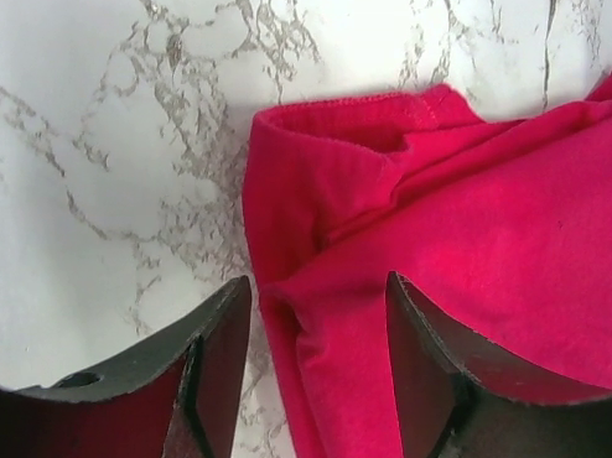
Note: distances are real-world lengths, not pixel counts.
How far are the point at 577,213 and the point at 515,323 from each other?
0.060 metres

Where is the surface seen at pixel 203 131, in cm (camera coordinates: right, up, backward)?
(-3.3, 3.2, -16.0)

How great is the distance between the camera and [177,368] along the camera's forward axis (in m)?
0.081

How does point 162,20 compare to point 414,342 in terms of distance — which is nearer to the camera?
point 414,342

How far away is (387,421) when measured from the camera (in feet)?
0.542

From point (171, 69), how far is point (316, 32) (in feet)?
0.182

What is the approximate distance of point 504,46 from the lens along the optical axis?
8.71 inches

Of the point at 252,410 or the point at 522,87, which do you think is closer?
the point at 252,410

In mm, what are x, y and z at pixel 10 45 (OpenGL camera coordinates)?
(-80, 50, -133)

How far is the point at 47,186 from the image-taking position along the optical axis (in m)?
0.141

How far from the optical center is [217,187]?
6.49 inches

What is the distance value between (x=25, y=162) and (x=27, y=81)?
0.89 inches

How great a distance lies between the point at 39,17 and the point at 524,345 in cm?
21.3

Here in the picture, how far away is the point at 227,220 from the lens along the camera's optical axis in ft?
0.551

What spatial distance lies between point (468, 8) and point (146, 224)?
0.536 ft

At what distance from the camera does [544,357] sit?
0.213 m

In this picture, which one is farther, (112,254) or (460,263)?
(460,263)

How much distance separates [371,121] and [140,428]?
0.141 metres

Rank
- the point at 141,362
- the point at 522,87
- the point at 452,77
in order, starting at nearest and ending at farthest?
1. the point at 141,362
2. the point at 452,77
3. the point at 522,87

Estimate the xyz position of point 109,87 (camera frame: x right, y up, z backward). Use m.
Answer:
(-0.058, 0.042, -0.146)

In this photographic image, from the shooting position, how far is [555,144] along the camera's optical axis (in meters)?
0.214

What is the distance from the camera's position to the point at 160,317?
6.32 inches

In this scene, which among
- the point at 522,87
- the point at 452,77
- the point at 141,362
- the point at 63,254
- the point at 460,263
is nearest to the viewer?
the point at 141,362
